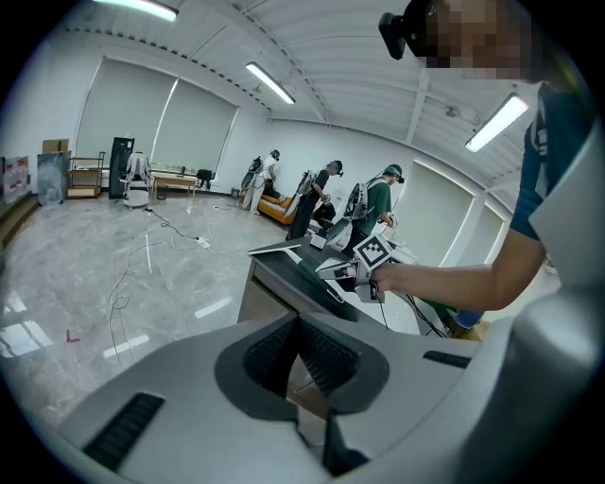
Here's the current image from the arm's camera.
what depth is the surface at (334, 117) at Roughly 2.72 m from the viewpoint.
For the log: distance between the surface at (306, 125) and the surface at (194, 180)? Around 3.18 m.
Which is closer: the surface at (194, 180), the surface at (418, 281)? The surface at (418, 281) is the nearer one.
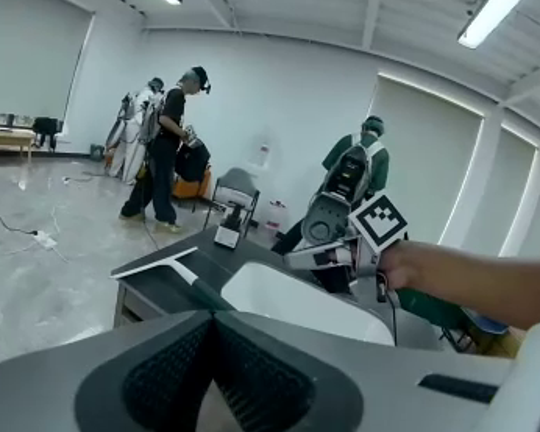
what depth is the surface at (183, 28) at Roughly 3.21 m from the viewpoint.
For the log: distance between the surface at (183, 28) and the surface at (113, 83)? Around 1.69 m.
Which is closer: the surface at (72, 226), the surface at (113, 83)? The surface at (72, 226) is the nearer one.
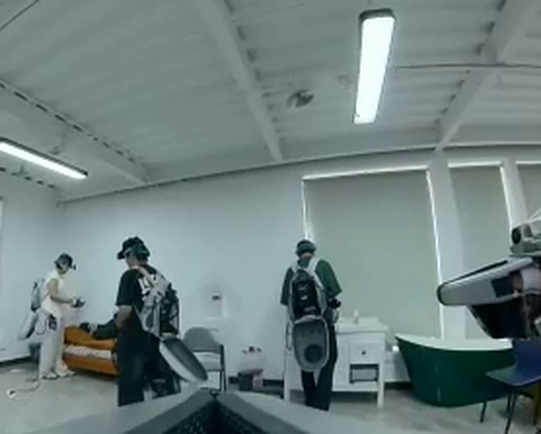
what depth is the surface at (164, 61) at Roughly 2.10 m from the viewpoint.
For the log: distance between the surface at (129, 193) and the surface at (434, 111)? Around 4.29 m.
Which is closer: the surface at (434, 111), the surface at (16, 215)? The surface at (434, 111) is the nearer one.
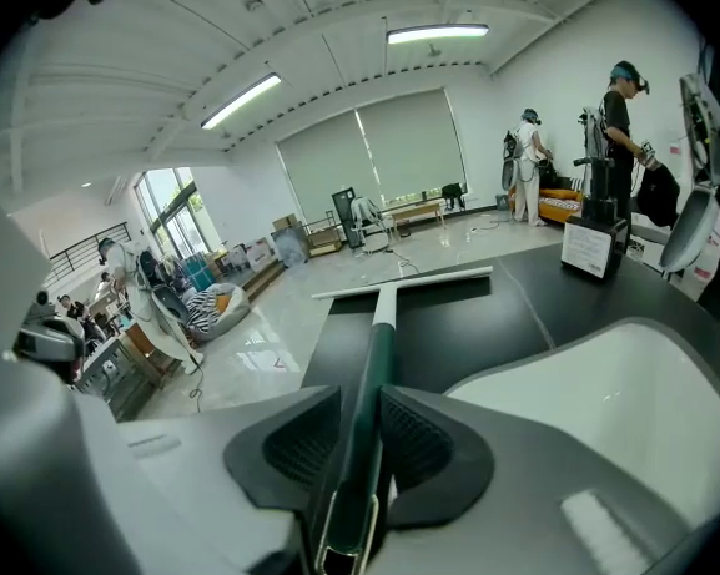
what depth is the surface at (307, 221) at Roughly 4.13 m from the viewpoint.
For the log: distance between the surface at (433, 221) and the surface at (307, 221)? Around 2.78 m.
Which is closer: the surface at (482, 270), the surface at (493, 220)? The surface at (482, 270) is the nearer one.
